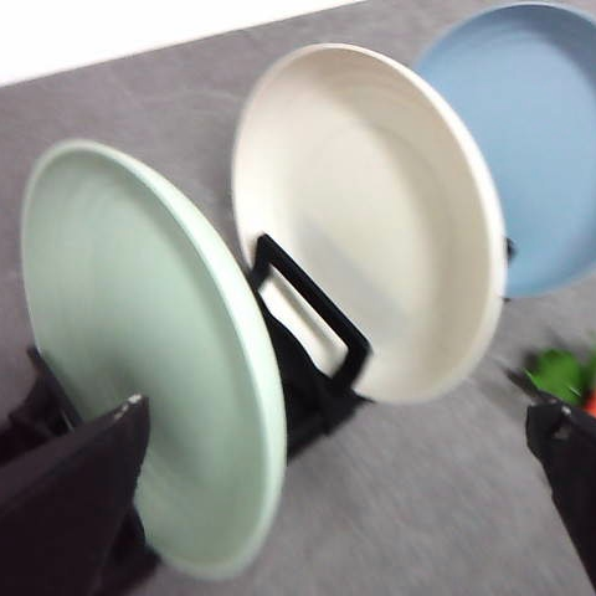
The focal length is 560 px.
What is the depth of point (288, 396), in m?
0.375
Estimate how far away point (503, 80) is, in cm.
41.8
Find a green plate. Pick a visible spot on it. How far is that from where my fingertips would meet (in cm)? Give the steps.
Where the fingertips would meet: at (341, 412), depth: about 13.3 cm
Green plate: at (140, 353), depth: about 27.1 cm
Forward = object depth - fingertip depth = 27.1 - 13.3 = 13.8 cm
Right of the fingertips: about -9.6 cm
Down from the fingertips: about -0.1 cm
Distance = sqrt(forward^2 + right^2 + down^2) = sqrt(13.8^2 + (-9.6)^2 + (-0.1)^2) = 16.8 cm
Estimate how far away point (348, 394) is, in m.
0.370
